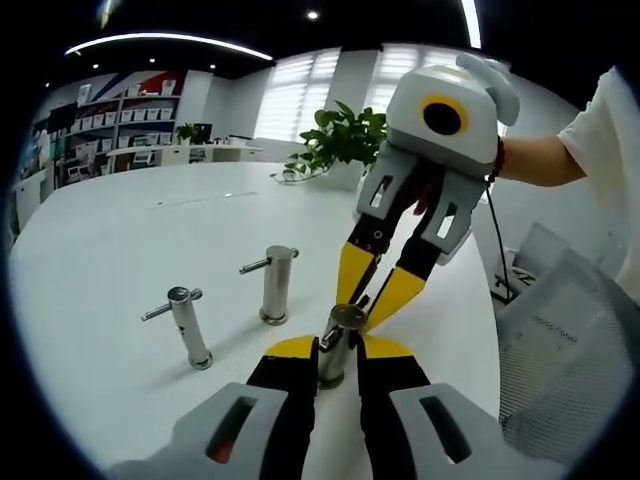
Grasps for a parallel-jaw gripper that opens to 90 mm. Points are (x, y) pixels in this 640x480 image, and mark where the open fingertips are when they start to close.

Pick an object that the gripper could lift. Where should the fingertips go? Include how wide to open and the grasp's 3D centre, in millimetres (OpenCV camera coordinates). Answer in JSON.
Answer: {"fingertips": [[249, 279], [299, 296]], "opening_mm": 42, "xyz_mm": [-46, 34, 154]}

